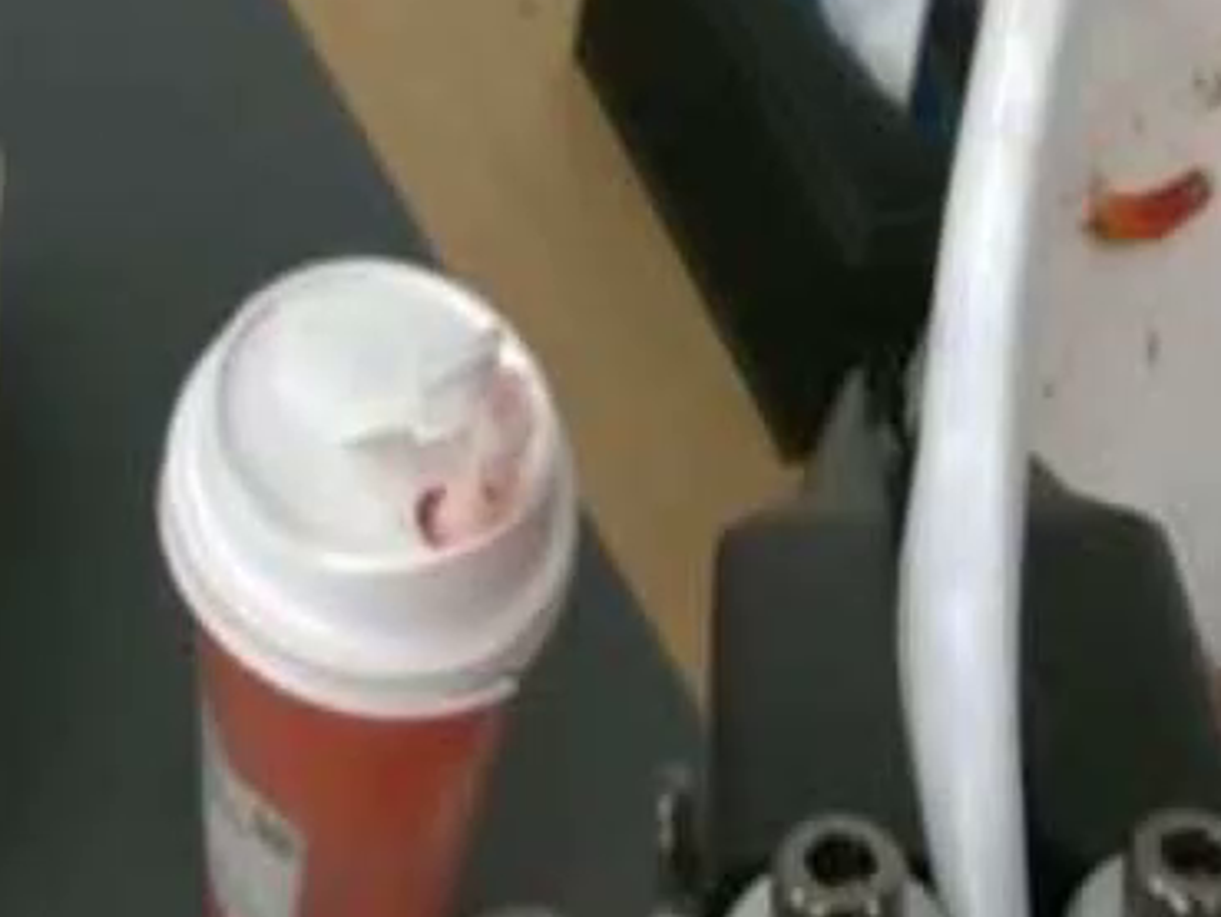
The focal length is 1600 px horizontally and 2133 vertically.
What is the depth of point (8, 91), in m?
0.62
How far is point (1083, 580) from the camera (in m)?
0.12
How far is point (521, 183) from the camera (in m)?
0.68
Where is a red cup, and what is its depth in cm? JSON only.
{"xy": [362, 488], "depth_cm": 33.0}
